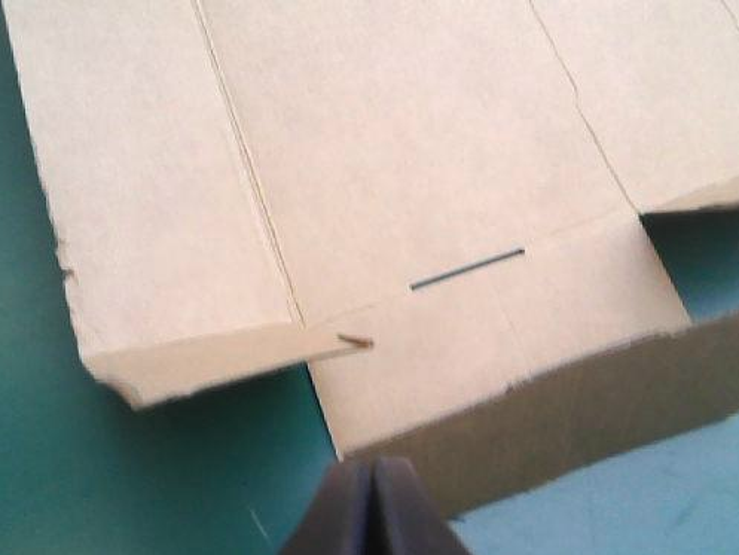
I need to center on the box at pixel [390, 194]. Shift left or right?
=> Right
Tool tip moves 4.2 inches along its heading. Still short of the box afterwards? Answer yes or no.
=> Yes
